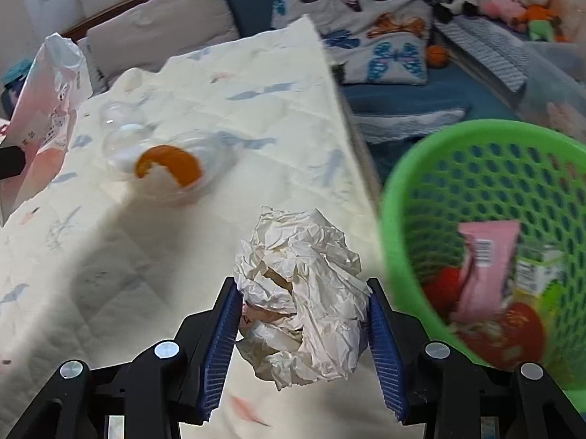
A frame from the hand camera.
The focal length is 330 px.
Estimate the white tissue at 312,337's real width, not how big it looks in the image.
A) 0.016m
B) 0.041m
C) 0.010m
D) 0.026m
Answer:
B
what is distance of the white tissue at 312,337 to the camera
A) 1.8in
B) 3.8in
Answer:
B
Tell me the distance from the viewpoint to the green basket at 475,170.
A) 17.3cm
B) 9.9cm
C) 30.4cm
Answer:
C
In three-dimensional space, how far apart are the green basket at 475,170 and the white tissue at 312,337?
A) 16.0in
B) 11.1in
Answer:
B
